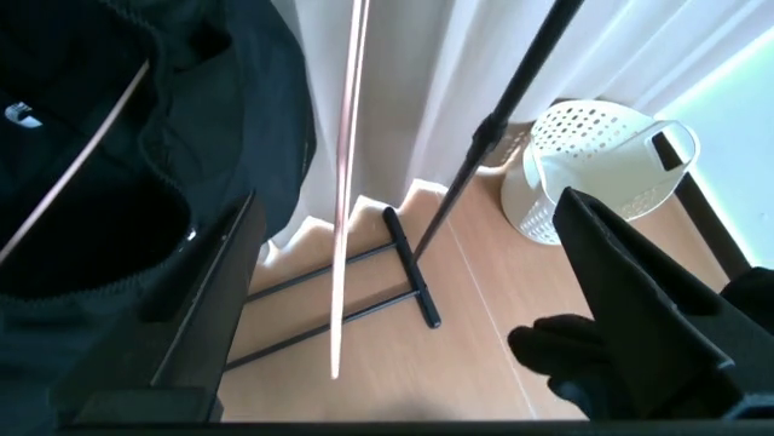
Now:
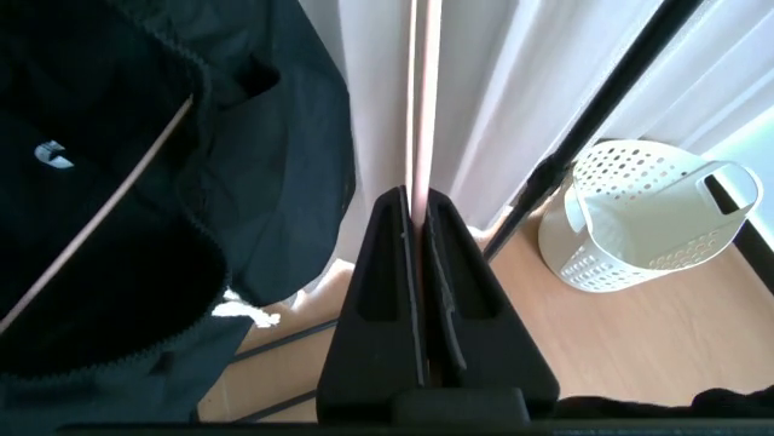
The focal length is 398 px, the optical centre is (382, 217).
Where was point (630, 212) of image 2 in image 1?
[587, 169]
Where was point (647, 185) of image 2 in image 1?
[602, 144]
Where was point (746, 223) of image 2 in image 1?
[686, 178]
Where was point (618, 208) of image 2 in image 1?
[576, 166]
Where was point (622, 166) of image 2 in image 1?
[579, 125]
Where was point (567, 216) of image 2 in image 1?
[525, 173]
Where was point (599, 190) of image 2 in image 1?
[559, 149]
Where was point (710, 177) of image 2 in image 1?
[658, 136]
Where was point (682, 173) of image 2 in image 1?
[633, 132]
